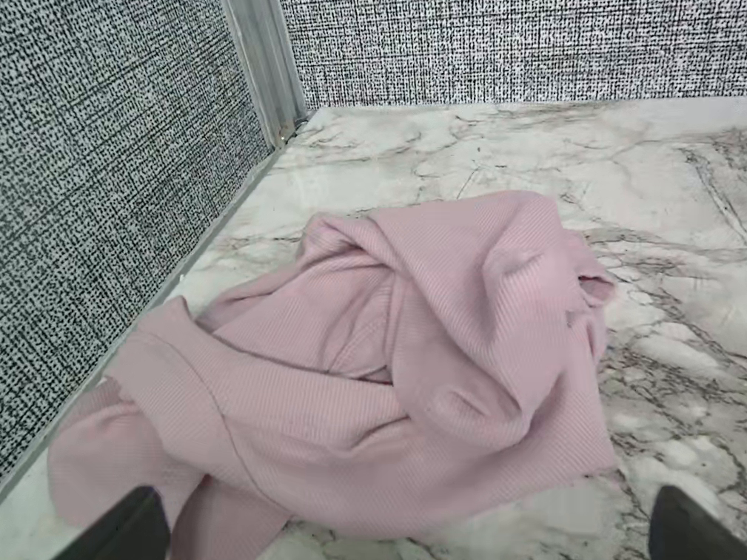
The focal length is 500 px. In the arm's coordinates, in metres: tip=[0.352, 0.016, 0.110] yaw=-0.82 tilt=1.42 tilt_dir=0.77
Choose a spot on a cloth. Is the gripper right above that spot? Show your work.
Cloth: at (400, 361)
Going straight down, the gripper lands: below the image
Offset right in the image ≈ -0.005 m
Offset up in the image ≈ 0.090 m
Image right, in the arm's axes = (cos(yaw), sin(yaw)) = (cos(-0.82), sin(-0.82)) = (0.682, -0.731)
Image up, in the arm's axes = (-sin(yaw), cos(yaw)) = (0.731, 0.682)
Move = offset right × image right + offset up × image up = -0.005 × (0.682, -0.731) + 0.090 × (0.731, 0.682) = (0.062, 0.065) m
Goal = tip + move = (0.352, 0.016) + (0.062, 0.065) = (0.414, 0.081) m
Length of the move = √(0.062² + 0.065²) = 0.090 m
Lined up (within 0.02 m)? 0.090 ≥ 0.02, so no
